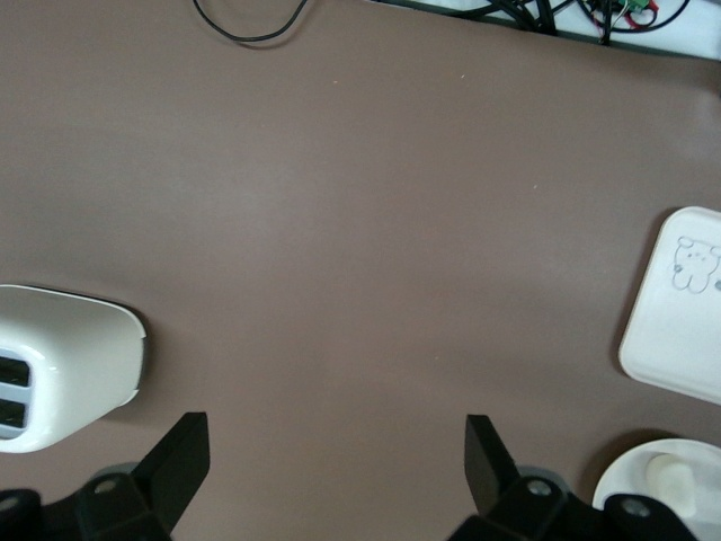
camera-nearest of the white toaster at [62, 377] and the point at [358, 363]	white toaster at [62, 377]
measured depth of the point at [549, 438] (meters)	0.557
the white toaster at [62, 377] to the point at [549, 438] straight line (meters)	0.559
